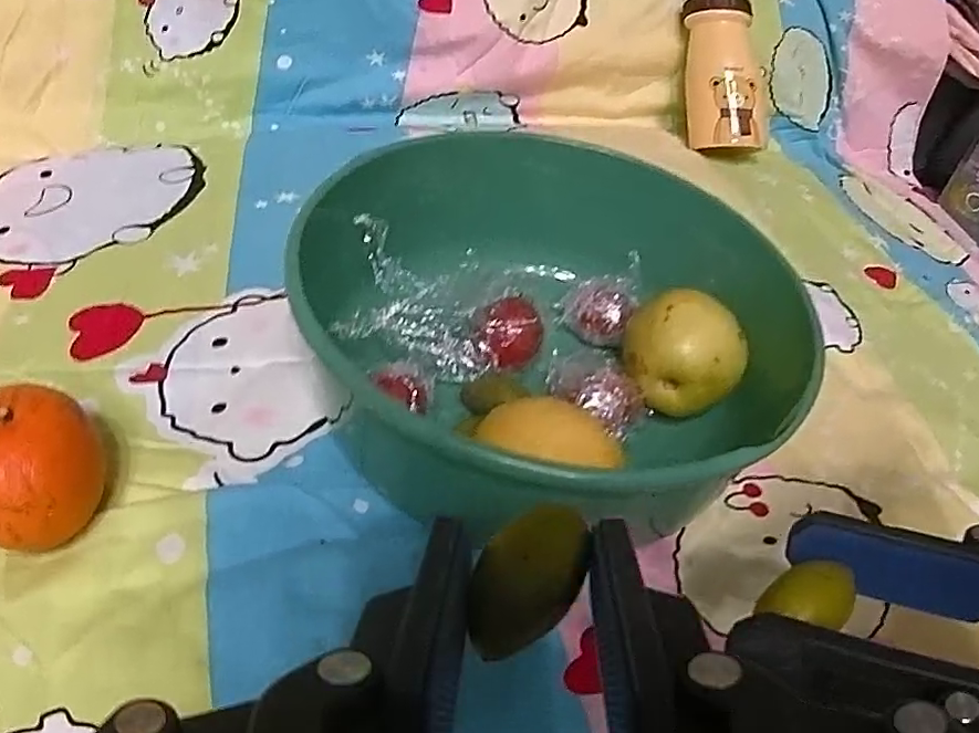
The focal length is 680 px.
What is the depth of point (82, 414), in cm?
20.6
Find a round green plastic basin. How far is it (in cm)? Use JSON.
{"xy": [360, 223], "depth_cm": 27.7}
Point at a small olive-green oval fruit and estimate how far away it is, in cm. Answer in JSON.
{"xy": [528, 583], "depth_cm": 11.0}
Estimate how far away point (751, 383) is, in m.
0.281
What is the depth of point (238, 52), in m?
0.443
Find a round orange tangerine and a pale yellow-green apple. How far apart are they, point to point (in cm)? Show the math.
Round orange tangerine: pixel (24, 467), depth ~ 17.5 cm
Pale yellow-green apple: pixel (686, 351), depth ~ 27.4 cm
Gap across the image ~ 23.4 cm
Depth gap = 27.4 - 17.5 = 9.9 cm
Distance = sqrt(gap across the image**2 + depth gap**2) = sqrt(23.4**2 + 9.9**2) = 25.4 cm
